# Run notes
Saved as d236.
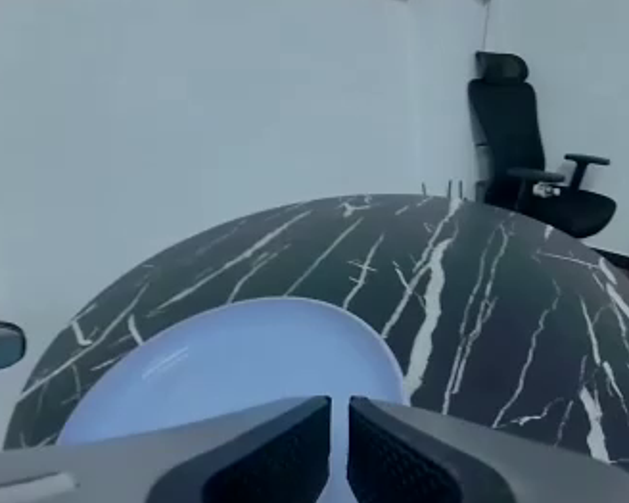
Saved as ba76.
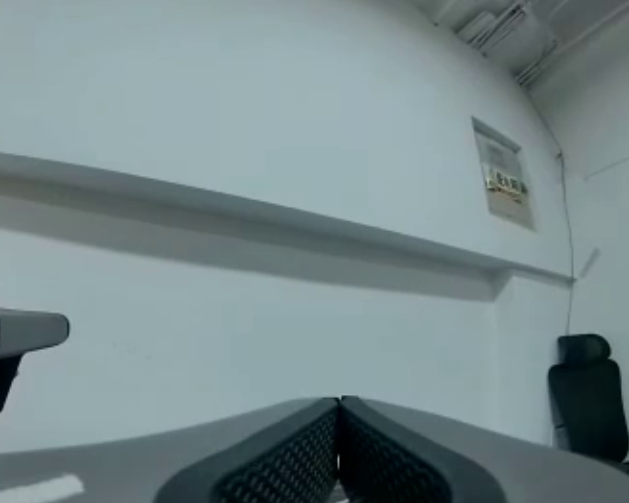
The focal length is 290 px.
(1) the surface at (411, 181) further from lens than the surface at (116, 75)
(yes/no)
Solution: Yes
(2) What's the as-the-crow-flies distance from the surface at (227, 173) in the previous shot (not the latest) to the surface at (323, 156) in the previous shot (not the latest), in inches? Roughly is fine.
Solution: 12
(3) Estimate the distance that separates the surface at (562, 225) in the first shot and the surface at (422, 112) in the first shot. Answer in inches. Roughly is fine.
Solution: 29
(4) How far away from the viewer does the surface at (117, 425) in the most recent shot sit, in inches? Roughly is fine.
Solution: 23
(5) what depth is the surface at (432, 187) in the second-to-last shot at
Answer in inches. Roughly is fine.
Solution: 46
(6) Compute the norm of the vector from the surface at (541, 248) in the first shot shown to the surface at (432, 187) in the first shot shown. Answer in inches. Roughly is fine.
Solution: 36
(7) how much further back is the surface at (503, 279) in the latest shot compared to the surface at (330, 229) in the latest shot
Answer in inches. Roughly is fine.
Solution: 10
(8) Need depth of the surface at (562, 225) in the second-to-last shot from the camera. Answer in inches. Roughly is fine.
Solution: 35
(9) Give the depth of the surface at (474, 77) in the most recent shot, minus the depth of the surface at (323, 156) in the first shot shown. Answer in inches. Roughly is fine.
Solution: 22
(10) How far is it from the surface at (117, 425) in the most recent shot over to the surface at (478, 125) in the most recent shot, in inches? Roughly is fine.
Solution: 72
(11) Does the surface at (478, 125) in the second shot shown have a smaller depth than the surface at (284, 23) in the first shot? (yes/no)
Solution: No
